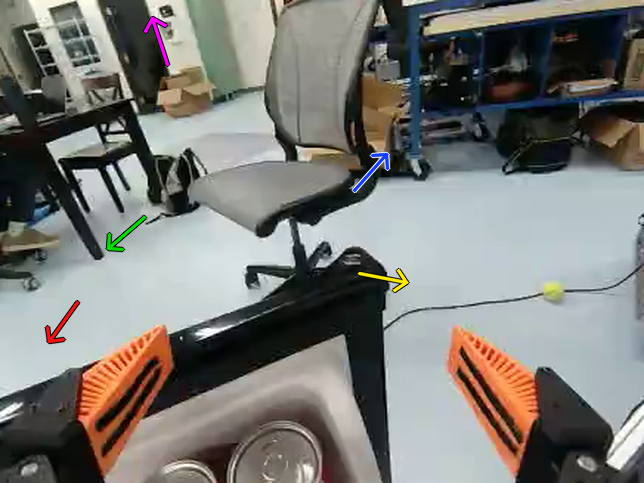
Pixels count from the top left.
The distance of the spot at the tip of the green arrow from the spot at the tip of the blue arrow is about 189 cm.
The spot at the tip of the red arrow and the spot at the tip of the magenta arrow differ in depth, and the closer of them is the spot at the tip of the red arrow.
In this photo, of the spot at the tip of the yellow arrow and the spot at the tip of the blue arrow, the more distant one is the spot at the tip of the blue arrow.
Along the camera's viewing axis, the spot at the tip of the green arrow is 214 cm out.
